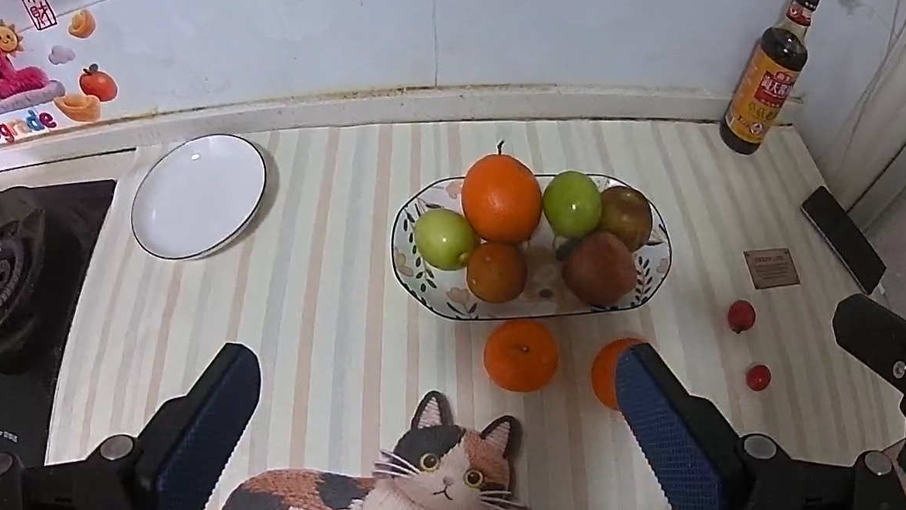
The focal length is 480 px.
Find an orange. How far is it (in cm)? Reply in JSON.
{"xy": [519, 352], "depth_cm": 36.7}
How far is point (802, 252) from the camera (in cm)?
45.3
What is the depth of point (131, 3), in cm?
41.3
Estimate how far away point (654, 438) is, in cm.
8.8
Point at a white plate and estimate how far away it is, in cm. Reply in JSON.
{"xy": [200, 194], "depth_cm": 51.8}
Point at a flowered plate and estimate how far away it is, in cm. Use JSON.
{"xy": [441, 293], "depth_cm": 43.9}
